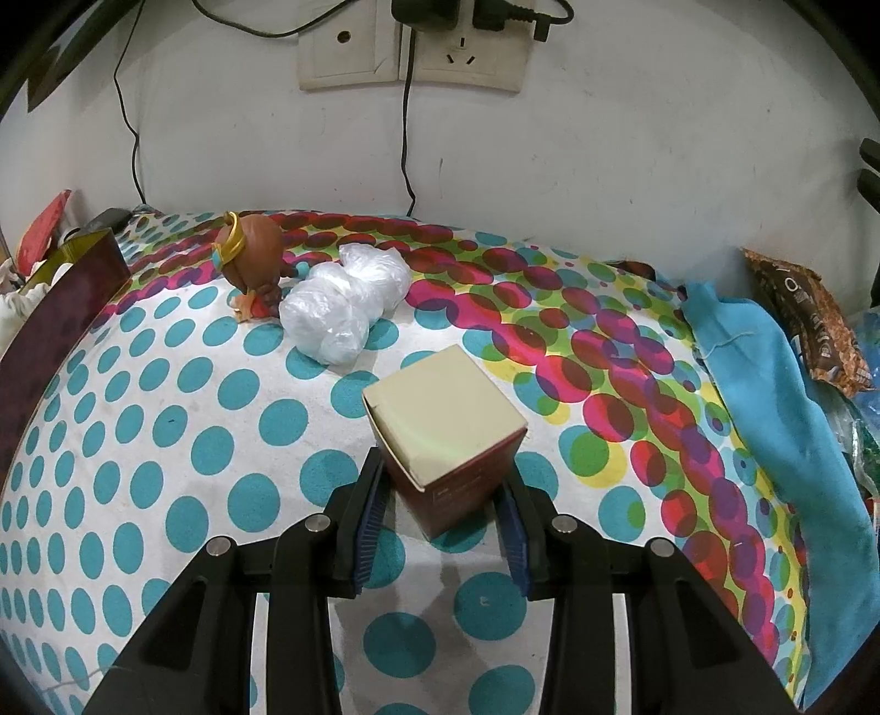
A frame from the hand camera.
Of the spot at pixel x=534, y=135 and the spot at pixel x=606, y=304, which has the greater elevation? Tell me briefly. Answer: The one that's higher is the spot at pixel x=534, y=135.
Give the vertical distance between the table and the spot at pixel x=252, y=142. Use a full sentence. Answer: Relative to the table, the height of the spot at pixel x=252, y=142 is 0.073 metres.
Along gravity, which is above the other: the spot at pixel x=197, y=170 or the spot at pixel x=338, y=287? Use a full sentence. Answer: Of the spot at pixel x=197, y=170 and the spot at pixel x=338, y=287, the spot at pixel x=197, y=170 is higher.
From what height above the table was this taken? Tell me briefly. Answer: The camera is 0.124 metres above the table.
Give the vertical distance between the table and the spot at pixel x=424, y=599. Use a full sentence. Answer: Relative to the table, the height of the spot at pixel x=424, y=599 is 0.000 metres.
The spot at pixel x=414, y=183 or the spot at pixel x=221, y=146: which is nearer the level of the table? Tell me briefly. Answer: The one that's lower is the spot at pixel x=414, y=183.
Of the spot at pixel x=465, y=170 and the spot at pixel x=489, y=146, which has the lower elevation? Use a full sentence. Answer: Of the spot at pixel x=465, y=170 and the spot at pixel x=489, y=146, the spot at pixel x=465, y=170 is lower.
